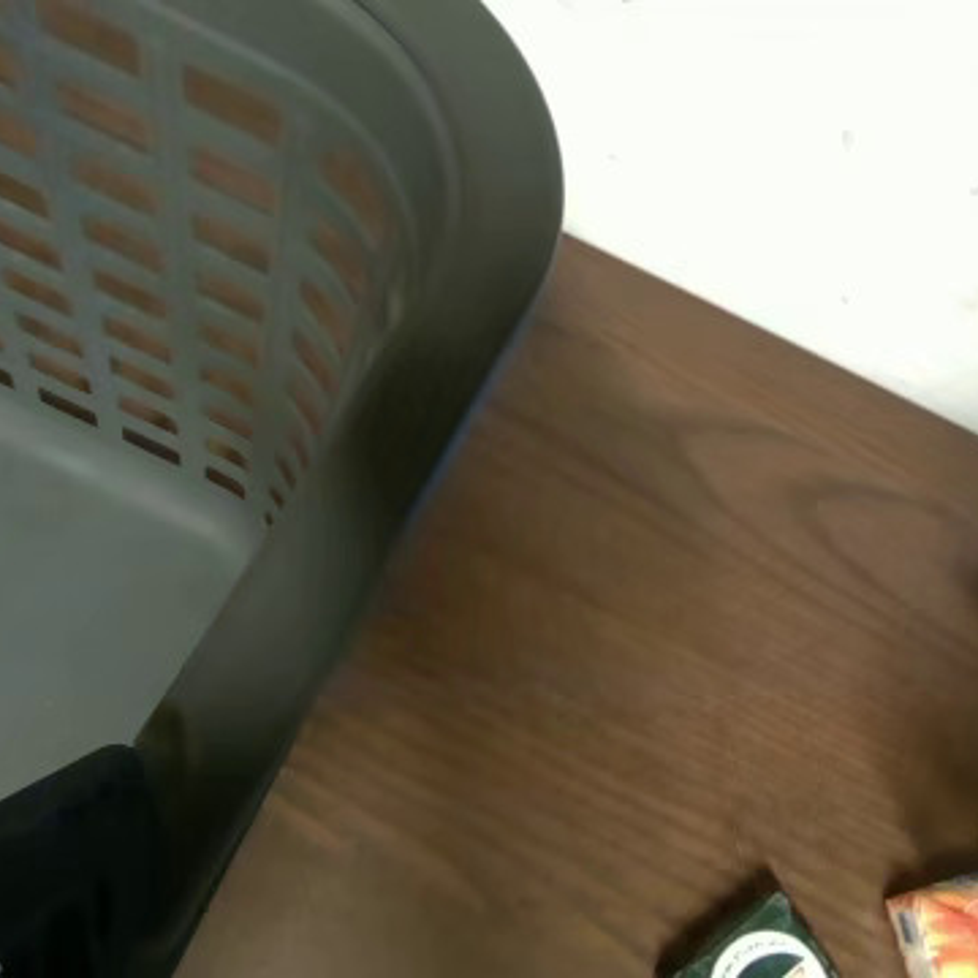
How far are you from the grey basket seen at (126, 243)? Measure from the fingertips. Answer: 23.0cm
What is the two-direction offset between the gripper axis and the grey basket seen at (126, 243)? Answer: left 12.7cm, up 2.4cm
